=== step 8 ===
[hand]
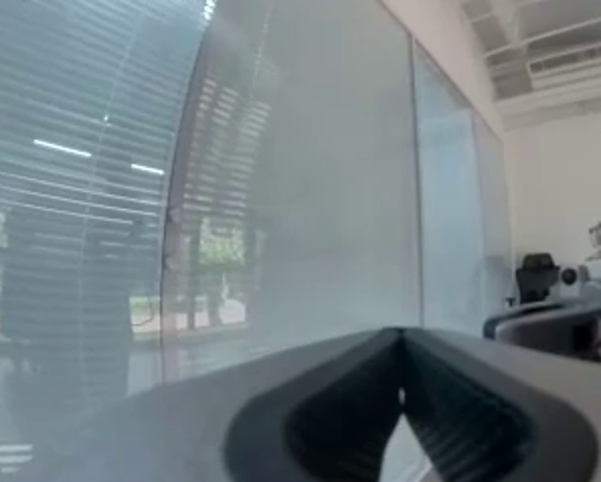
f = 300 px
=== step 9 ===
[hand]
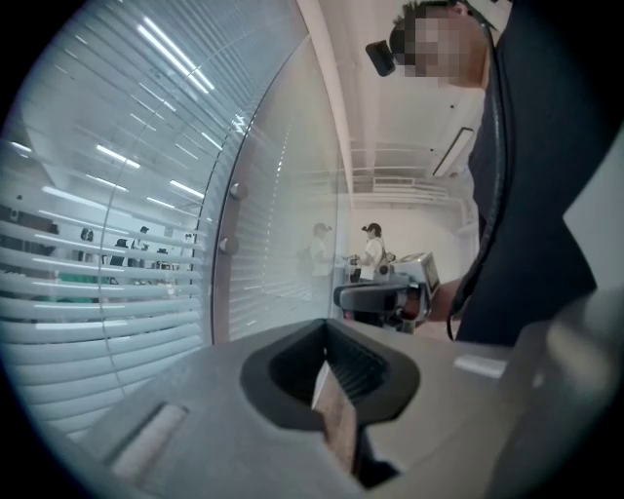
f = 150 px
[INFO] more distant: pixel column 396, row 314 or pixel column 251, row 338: pixel column 396, row 314
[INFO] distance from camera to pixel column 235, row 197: 21 cm
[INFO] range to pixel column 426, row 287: 18 cm
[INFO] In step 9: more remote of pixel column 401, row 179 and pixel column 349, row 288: pixel column 401, row 179
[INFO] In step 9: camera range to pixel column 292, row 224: 45 cm
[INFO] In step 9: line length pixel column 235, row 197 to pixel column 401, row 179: 321 cm
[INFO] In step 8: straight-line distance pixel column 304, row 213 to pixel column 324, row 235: 9 cm
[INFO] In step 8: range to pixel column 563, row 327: 17 cm
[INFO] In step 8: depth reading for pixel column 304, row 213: 82 cm
